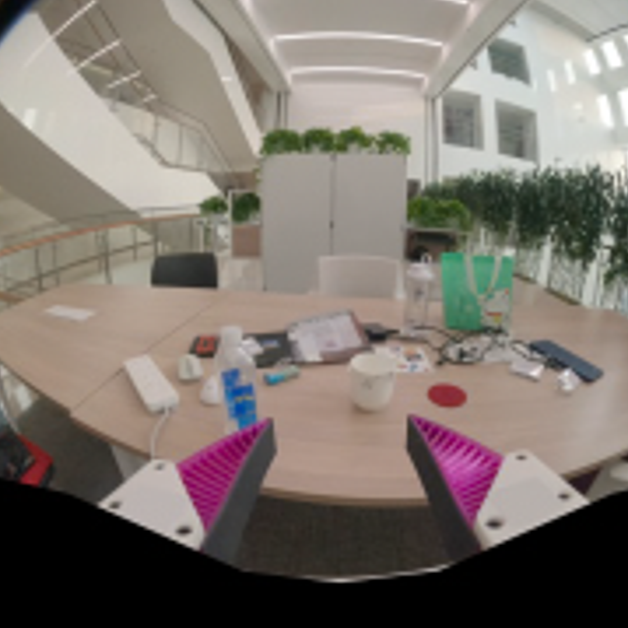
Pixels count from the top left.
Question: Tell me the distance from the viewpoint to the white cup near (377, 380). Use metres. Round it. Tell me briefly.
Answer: About 0.5 meters.

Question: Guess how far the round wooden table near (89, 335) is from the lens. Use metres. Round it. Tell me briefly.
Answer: The depth is 0.9 meters.

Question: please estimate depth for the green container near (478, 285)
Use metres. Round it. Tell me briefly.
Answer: I'd say 0.9 meters.

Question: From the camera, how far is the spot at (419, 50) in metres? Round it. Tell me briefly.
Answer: It's roughly 4.4 meters from the lens.

